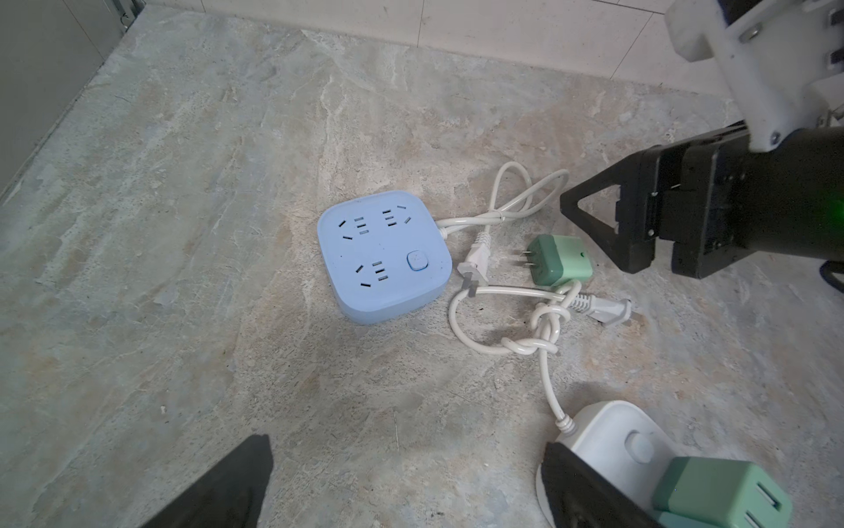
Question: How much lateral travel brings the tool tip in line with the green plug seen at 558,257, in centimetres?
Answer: 13.7 cm to the right

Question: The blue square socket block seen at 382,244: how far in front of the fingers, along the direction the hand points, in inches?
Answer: 6.4 in

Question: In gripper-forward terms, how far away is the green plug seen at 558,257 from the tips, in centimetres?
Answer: 18.0 cm

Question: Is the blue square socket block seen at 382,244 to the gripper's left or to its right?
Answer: Left

